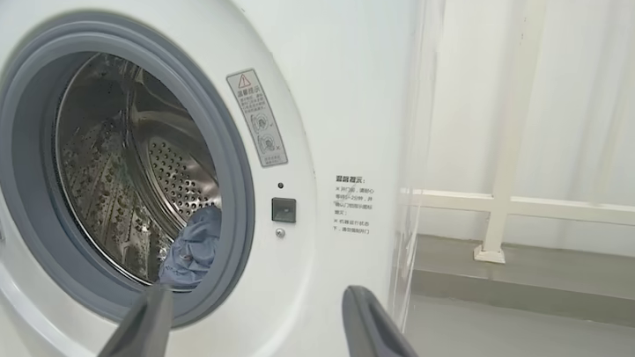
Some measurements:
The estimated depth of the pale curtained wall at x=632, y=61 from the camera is 1144 millimetres.
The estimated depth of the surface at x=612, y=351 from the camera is 987 millimetres.
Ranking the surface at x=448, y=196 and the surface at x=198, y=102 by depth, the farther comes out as the surface at x=448, y=196.
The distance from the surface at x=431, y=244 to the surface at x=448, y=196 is 167 millimetres.
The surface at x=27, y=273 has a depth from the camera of 503 millimetres.
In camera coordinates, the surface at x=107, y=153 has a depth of 767 millimetres.
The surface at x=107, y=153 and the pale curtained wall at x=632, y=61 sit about 1168 millimetres from each other.
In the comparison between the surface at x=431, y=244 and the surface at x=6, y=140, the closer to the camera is the surface at x=6, y=140.
